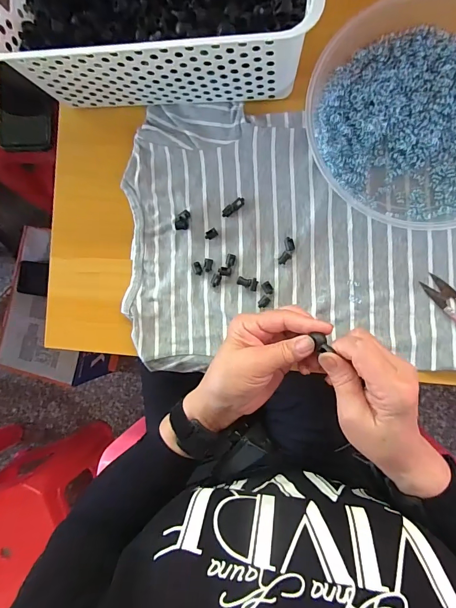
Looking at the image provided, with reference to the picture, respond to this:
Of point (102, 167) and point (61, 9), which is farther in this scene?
point (102, 167)

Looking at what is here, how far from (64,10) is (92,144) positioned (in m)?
0.13

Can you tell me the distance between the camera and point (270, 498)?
29.8 cm

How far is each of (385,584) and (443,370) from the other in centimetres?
21.3

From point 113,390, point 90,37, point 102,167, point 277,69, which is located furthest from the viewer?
point 113,390

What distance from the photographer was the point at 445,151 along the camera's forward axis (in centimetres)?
36.1

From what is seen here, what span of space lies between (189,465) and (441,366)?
272 millimetres

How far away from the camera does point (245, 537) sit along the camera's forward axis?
257 mm

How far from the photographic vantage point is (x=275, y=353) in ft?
1.03

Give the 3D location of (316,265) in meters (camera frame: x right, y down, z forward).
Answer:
(0.096, -0.041, 0.388)

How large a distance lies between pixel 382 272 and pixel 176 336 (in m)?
0.24

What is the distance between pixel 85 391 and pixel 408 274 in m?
0.91

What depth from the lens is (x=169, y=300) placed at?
1.338 ft

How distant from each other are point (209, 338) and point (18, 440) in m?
0.95

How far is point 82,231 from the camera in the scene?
0.46 metres

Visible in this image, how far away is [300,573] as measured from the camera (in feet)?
0.78

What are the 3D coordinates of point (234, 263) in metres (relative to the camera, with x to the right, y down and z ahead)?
(0.007, -0.045, 0.398)

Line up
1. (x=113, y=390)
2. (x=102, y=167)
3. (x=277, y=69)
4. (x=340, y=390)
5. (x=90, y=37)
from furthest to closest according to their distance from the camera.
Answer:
(x=113, y=390), (x=102, y=167), (x=90, y=37), (x=277, y=69), (x=340, y=390)

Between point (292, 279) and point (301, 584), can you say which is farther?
point (292, 279)

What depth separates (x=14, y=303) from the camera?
80.8 cm

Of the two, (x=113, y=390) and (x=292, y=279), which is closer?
(x=292, y=279)

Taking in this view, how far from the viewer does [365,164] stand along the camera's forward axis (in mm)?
370

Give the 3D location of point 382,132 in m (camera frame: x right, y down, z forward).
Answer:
(0.157, -0.175, 0.363)
